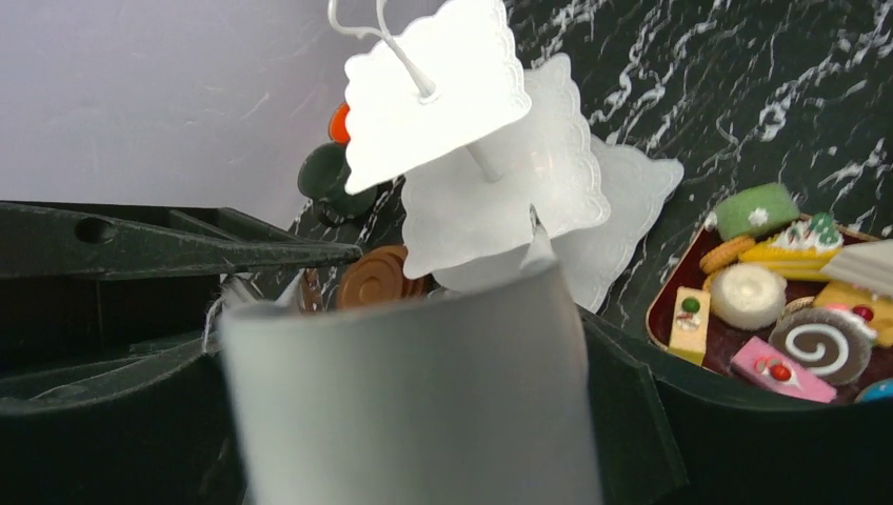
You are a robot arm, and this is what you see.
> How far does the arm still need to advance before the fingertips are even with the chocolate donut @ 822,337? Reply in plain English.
3.5 inches ahead.
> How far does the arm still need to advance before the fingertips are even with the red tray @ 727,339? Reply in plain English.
4.7 inches ahead.
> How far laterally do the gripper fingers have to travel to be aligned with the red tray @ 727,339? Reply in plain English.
My estimate is 10.2 inches to the right.
